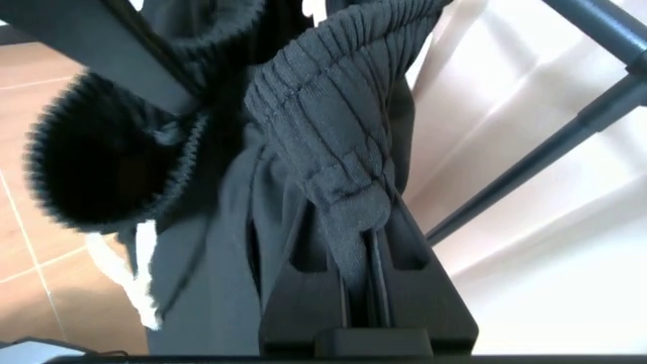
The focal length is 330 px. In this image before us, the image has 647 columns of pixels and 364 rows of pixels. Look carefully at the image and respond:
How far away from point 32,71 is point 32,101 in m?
0.187

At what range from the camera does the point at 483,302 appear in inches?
32.03

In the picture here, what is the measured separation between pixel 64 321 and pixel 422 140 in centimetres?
113.9

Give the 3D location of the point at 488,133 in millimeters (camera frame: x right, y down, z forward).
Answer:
(312, -89, 599)

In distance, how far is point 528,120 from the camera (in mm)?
538

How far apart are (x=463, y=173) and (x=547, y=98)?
21.5 centimetres

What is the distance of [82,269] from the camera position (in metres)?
1.059

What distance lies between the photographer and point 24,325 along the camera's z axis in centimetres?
93.1

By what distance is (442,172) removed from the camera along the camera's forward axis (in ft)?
2.353

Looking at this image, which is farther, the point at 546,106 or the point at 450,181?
the point at 450,181

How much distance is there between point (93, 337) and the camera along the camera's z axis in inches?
38.15

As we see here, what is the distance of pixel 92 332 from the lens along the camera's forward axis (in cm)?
97.4

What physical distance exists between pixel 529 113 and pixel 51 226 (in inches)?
55.29

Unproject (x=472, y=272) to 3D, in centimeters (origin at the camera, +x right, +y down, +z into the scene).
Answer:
(37.4, 22.1, 79.4)

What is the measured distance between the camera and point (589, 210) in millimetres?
527

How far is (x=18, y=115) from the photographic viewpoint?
4.212 feet

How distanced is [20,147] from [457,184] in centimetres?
151.7

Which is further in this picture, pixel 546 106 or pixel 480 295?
pixel 480 295

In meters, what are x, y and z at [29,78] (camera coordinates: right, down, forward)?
(-1.253, -0.449, 1.396)

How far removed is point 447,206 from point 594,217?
0.896 ft
